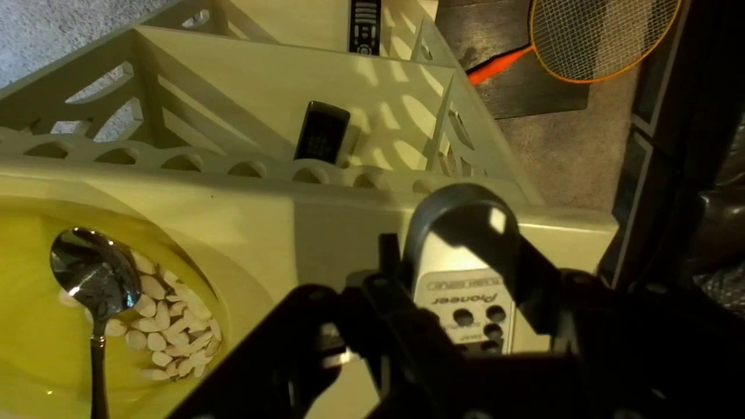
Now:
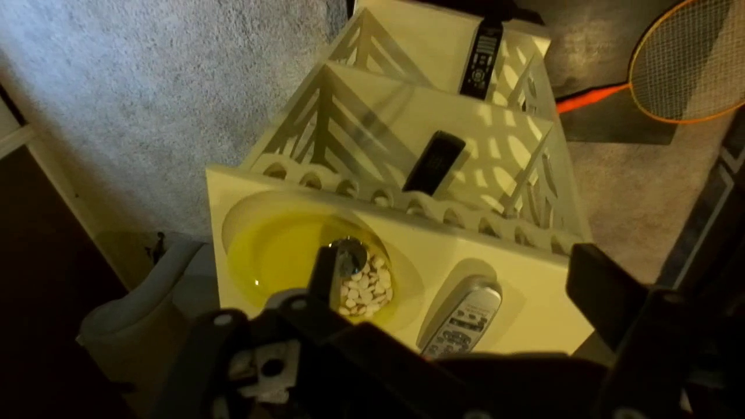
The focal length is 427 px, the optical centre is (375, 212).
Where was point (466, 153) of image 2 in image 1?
[355, 128]
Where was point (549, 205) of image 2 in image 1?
[467, 165]
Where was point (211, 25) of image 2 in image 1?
[60, 59]
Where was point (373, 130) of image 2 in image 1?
[226, 116]
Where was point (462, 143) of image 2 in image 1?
[345, 114]
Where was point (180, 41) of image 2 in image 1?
hidden
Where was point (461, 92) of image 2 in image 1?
hidden
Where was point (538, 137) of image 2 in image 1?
[439, 92]
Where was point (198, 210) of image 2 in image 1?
hidden
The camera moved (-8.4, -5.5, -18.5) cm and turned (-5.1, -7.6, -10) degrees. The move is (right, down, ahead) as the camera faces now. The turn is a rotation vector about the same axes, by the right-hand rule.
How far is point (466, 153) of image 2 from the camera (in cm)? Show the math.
In image 1: (355, 128)
Lens distortion: small
With the camera's turn undone = (355, 128) rotated by (5.1, 7.6, 10) degrees = (430, 90)
Parallax in y = 90 − 153 = -63 px
Pixels from centre = 90 − 212 = -122 px
Depth = (focal length × move down − pixels from centre × move ahead) ÷ parallax = (427 × (-5.5) − (-122) × (-18.5)) ÷ (-63) = (-2348.5 − 2257) ÷ (-63) = -4605.5 ÷ (-63) = 73.1 cm
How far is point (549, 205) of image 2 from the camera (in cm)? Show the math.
In image 1: (467, 165)
Lens distortion: small
With the camera's turn undone = (467, 165) rotated by (5.1, 7.6, 10) degrees = (540, 146)
Parallax in y = 146 − 205 = -59 px
Pixels from centre = 146 − 212 = -66 px
Depth = (focal length × move down − pixels from centre × move ahead) ÷ parallax = (427 × (-5.5) − (-66) × (-18.5)) ÷ (-59) = (-2348.5 − 1221) ÷ (-59) = -3569.5 ÷ (-59) = 60.5 cm
